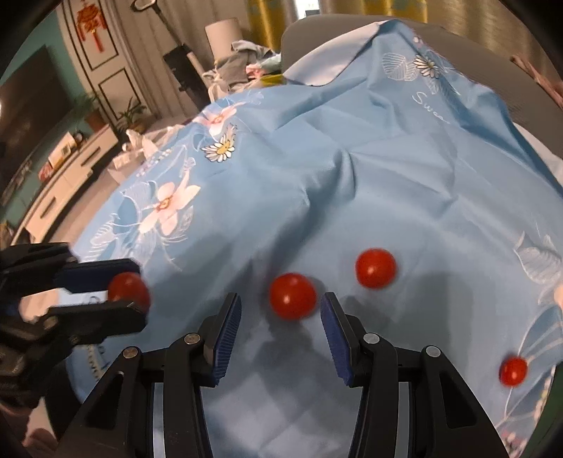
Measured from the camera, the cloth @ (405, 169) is 16.4 cm away.
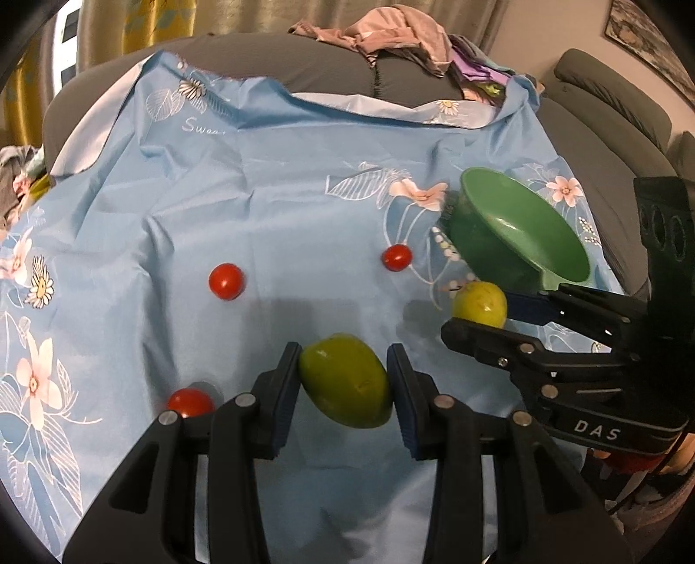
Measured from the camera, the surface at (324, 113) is 46.7 cm away.
